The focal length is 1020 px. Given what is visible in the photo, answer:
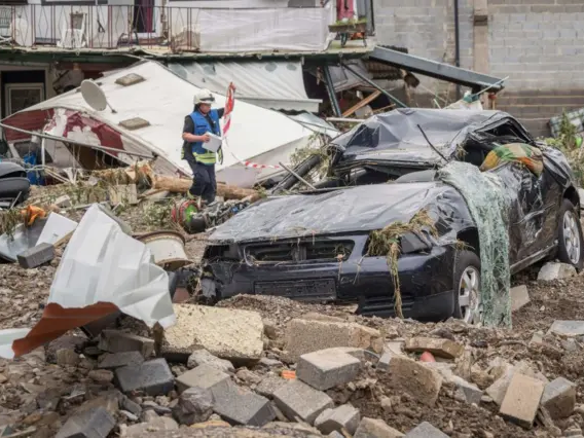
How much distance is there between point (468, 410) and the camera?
16.7 feet

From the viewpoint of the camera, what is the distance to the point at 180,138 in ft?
55.5

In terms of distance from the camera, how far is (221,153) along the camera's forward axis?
43.9ft

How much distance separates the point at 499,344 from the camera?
19.8ft

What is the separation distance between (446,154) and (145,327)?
12.0 feet

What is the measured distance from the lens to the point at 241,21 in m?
20.8

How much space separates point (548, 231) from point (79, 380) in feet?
17.1

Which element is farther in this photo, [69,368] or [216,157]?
[216,157]

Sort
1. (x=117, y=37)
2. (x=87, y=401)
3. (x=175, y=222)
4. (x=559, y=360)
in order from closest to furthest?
(x=87, y=401) < (x=559, y=360) < (x=175, y=222) < (x=117, y=37)

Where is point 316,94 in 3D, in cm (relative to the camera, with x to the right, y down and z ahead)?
(53, -275, 2239)

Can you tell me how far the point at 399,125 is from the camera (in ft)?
30.0

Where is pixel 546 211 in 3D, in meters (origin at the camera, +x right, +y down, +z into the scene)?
(2.23, -0.07, 8.90)

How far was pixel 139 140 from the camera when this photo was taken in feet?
54.7

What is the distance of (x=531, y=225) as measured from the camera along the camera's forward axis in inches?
335

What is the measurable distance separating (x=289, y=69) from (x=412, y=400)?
53.5 feet

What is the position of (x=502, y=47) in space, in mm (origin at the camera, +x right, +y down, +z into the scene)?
(5213, -4244, 25234)

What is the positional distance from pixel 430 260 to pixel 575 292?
250 centimetres

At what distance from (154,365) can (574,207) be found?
19.3 ft

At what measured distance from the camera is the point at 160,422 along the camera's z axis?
4.64m

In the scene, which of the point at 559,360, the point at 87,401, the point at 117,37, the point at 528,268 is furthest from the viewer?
the point at 117,37

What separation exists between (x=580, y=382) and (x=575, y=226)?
167 inches

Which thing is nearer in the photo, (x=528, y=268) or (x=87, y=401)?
(x=87, y=401)

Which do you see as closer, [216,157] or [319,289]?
[319,289]
